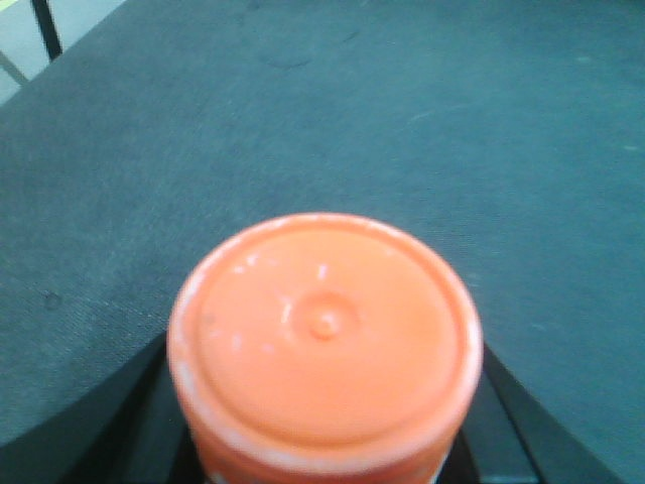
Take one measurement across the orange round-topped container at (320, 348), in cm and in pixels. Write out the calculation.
Physical span: about 4.7 cm
Opposite edges: (168, 348), (481, 348)
Span in pixels = 481 - 168 = 313 px
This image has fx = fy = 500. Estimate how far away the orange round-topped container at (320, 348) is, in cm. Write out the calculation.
Distance = focal length * physical span / span in pixels = 500 * 4.7 / 313 = 7.5 cm
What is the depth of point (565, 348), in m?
0.262
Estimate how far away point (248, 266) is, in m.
0.085
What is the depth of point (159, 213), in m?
0.322
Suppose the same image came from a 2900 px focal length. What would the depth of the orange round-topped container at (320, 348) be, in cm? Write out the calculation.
Distance = focal length * physical span / span in pixels = 2900 * 4.7 / 313 = 43.5 cm
